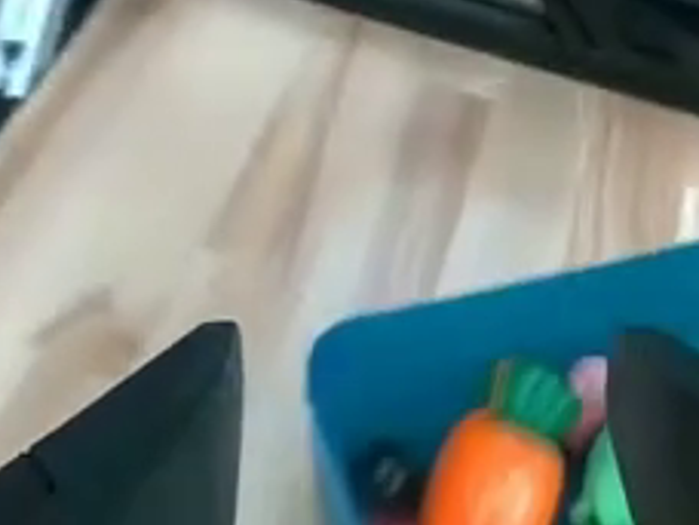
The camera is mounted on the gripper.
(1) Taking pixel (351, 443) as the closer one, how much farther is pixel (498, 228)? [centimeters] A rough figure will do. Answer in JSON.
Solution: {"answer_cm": 8}
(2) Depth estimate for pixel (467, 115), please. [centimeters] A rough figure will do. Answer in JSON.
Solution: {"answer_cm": 43}
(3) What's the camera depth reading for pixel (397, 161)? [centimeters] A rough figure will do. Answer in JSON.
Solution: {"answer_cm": 41}
